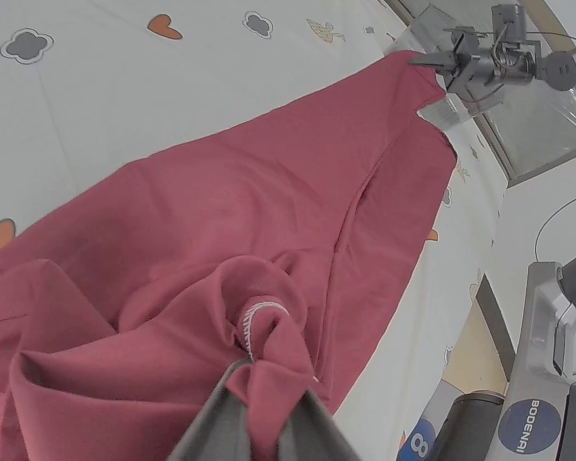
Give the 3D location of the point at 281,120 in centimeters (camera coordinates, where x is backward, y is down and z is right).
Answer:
(-27.5, -10.9, -0.6)

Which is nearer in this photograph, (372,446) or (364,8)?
(372,446)

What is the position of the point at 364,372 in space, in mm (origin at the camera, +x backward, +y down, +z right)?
(-249, 131, 72)

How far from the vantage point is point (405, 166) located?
36.2 centimetres

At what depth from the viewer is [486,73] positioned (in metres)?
0.34

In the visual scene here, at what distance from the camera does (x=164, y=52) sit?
9.23 inches

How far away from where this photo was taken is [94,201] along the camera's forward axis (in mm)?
151

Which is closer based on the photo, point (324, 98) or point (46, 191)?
point (46, 191)

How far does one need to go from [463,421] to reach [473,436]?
0.107ft

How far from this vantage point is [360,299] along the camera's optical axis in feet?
0.83

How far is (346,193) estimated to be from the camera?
0.28 m

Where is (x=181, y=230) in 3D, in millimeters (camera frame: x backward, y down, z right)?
(-172, 0, -66)

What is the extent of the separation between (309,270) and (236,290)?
11.8 centimetres

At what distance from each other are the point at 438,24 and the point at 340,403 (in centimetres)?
60.0

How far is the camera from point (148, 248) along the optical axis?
15.8 cm

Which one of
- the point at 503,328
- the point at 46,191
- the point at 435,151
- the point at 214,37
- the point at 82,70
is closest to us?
the point at 46,191

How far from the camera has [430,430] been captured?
443mm

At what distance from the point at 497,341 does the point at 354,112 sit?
1.49 meters

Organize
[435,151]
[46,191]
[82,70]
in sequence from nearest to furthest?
[46,191]
[82,70]
[435,151]

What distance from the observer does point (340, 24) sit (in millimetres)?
477

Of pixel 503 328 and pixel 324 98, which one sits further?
pixel 503 328

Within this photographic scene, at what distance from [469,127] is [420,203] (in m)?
0.60

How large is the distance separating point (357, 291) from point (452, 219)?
30.0 cm
